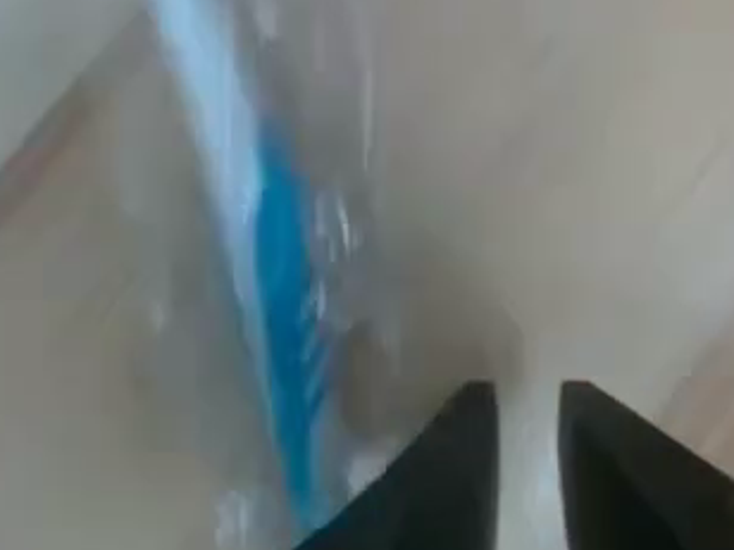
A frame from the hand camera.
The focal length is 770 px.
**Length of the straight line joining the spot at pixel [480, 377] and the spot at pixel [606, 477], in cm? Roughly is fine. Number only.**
3

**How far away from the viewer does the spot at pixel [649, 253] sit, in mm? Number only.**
110

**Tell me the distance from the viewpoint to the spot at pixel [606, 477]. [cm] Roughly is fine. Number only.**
8

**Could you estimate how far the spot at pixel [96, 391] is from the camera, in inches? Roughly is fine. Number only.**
4

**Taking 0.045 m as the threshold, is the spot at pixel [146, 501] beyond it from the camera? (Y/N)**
Y

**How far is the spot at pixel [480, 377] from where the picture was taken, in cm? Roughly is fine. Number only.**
11

